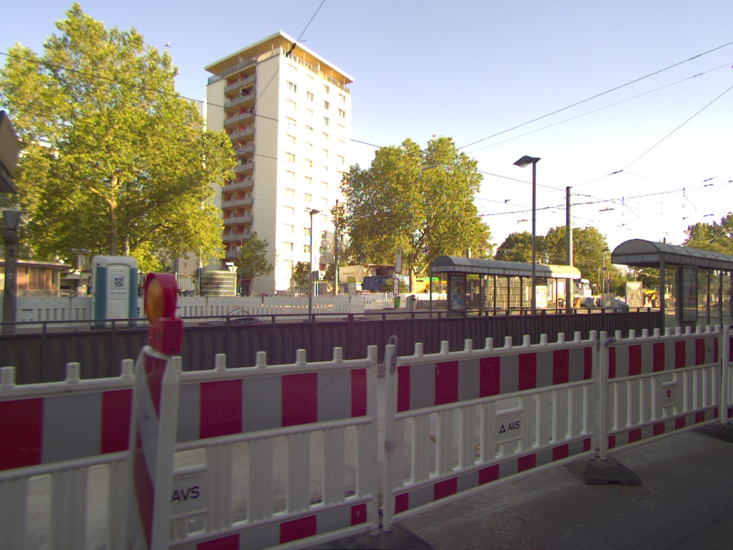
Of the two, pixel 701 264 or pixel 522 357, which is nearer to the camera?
pixel 522 357

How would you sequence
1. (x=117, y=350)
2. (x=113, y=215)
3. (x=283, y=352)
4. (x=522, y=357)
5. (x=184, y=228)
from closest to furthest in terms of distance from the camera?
(x=117, y=350), (x=283, y=352), (x=522, y=357), (x=113, y=215), (x=184, y=228)

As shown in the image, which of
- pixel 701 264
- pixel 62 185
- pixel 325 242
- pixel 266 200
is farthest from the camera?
pixel 325 242

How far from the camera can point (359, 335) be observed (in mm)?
7728

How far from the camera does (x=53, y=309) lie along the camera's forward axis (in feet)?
44.8

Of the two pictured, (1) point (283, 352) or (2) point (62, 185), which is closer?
(1) point (283, 352)

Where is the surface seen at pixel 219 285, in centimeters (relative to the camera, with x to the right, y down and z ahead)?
(-1216, 83, 3686)

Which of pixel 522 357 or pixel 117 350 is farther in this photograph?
pixel 522 357

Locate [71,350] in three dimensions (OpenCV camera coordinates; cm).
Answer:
(-346, 85, 516)

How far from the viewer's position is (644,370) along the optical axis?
13.6 feet

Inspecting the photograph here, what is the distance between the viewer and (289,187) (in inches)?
2865

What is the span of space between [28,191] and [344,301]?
68.2 ft

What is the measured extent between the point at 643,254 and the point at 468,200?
30.6 meters

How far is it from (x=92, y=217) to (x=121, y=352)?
30628 mm

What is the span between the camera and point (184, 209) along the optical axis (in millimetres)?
35778

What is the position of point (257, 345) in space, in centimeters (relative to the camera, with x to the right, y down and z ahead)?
(-161, 100, 655)

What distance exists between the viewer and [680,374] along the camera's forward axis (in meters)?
4.52

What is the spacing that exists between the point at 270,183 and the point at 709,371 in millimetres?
69304

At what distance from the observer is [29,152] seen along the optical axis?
25.5 metres

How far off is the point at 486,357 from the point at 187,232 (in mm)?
36233

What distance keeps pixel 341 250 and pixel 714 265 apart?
60.9 m

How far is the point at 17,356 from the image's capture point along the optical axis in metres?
4.83

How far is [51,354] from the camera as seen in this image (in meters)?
5.01
